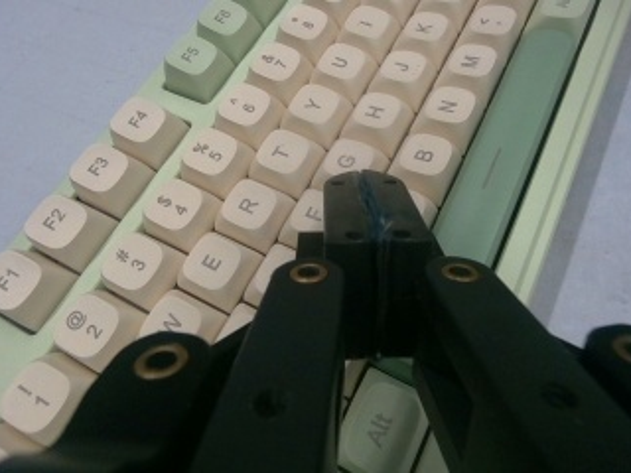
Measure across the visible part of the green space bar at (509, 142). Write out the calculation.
Real size ~ 1.6 cm
Edges: (480, 131), (535, 153)
Apparent size = sqrt((535 - 480)**2 + (153 - 131)**2) = 59 px
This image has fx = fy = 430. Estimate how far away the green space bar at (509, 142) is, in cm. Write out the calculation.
Distance from the camera = focal length * real size / apparent size = 430 * 1.6 / 59 = 11.7 cm
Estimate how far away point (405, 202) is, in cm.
9.4
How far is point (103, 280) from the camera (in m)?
0.114
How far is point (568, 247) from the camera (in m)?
0.131
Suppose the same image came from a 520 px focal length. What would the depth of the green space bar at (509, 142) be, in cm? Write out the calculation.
Distance from the camera = focal length * real size / apparent size = 520 * 1.6 / 59 = 14.1 cm
